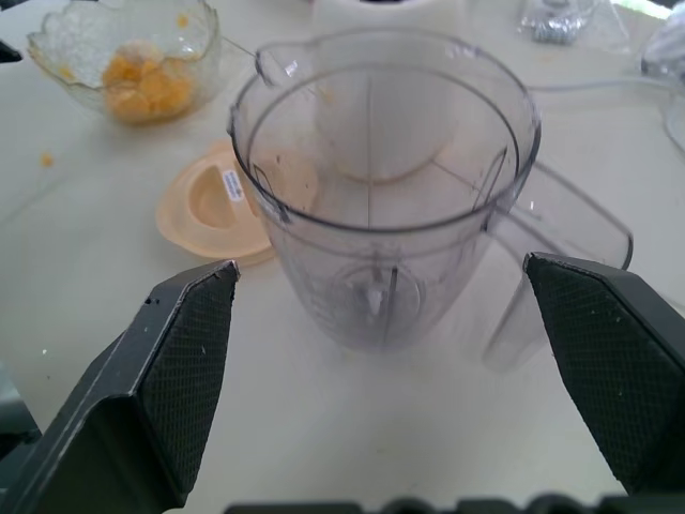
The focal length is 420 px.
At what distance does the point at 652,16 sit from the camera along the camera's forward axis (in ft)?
1.655

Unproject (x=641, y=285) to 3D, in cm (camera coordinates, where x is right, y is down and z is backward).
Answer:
(5.2, 0.5, -7.2)

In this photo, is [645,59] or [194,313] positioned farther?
[645,59]

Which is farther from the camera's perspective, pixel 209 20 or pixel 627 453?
pixel 209 20

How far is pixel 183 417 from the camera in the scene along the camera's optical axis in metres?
0.067

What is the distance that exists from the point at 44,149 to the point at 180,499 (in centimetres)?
47.5

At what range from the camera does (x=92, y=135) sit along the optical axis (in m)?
0.432

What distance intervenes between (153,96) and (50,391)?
276mm

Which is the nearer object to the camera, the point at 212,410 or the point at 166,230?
the point at 212,410

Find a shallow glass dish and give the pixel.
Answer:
(64,32)

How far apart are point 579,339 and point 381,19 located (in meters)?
0.268

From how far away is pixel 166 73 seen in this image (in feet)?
1.309

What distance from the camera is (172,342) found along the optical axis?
0.064m

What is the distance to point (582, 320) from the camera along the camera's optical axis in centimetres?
7.8

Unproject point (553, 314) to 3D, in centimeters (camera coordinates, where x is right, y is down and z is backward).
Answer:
(4.6, 1.3, -9.0)

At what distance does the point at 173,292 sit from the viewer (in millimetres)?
73

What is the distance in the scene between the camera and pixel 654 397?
6.1 cm
